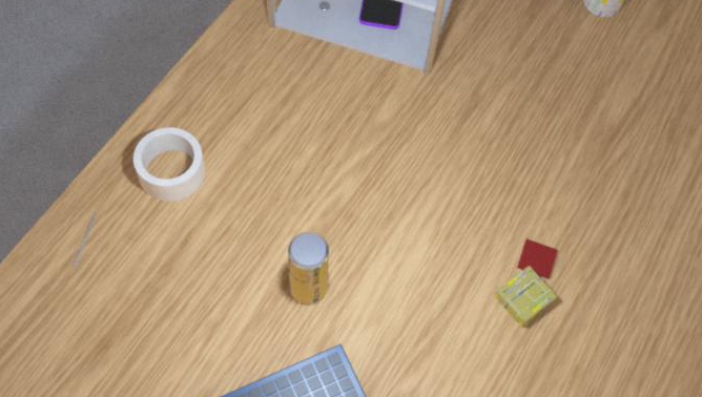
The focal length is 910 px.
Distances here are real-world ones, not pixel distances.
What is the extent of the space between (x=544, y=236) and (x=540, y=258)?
0.040 meters

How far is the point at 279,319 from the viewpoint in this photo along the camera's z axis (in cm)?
127.6

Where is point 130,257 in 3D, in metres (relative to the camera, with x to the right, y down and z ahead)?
(-0.313, 0.084, 1.309)

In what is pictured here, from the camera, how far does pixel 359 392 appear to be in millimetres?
1220

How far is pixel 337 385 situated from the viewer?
1219 mm

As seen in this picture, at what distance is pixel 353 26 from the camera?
1.502m

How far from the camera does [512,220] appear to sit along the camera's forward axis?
4.471ft

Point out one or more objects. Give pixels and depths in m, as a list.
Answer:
- tile [537,257]: 1.330 m
- can [308,267]: 1.171 m
- box [525,296]: 1.284 m

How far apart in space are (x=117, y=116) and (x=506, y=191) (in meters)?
1.286

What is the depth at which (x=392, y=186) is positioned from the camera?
4.528 ft

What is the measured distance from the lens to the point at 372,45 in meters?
1.487

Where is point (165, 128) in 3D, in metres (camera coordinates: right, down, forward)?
(-0.273, -0.103, 1.354)

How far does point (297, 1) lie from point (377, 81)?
19.9 centimetres

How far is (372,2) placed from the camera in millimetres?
1517
